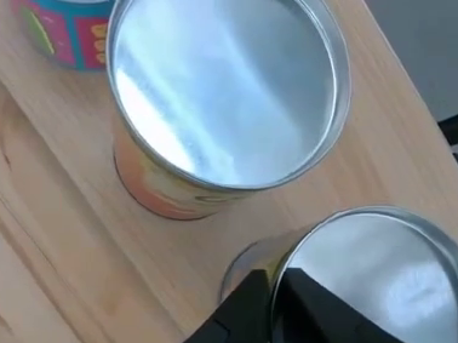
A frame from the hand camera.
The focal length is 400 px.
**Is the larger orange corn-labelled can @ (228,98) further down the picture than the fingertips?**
No.

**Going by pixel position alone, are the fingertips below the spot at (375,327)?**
No.

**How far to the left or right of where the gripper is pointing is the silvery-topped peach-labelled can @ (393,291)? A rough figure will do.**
Best guess: 4 cm right.

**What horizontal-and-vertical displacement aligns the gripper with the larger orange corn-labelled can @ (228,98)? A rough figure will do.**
Move 1 cm left and 5 cm up to align with the larger orange corn-labelled can @ (228,98).

